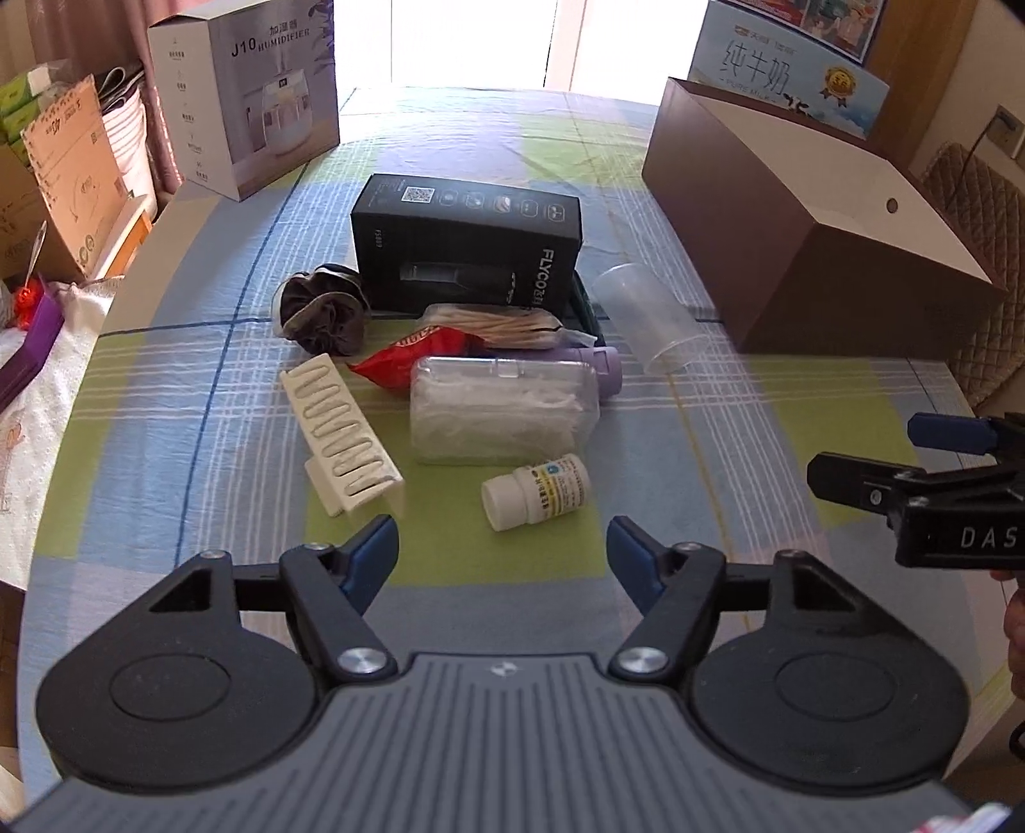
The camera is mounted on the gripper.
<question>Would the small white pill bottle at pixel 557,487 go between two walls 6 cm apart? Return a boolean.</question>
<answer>True</answer>
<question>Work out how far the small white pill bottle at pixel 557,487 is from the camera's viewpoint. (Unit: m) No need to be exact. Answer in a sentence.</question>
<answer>The distance between the lens and the small white pill bottle at pixel 557,487 is 0.22 m.</answer>
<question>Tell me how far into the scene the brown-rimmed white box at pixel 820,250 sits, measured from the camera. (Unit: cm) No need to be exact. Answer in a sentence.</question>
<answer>The camera sees the brown-rimmed white box at pixel 820,250 at a depth of 23 cm.</answer>
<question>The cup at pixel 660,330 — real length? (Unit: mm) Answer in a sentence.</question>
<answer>Judging from the image, the cup at pixel 660,330 is about 81 mm long.</answer>
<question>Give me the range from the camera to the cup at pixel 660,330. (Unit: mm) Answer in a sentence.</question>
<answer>The z-distance from the camera to the cup at pixel 660,330 is 275 mm.</answer>
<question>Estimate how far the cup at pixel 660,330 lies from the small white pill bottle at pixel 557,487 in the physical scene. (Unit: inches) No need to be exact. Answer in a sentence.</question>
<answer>The 3D distance between the small white pill bottle at pixel 557,487 and the cup at pixel 660,330 comes to 5 in.</answer>
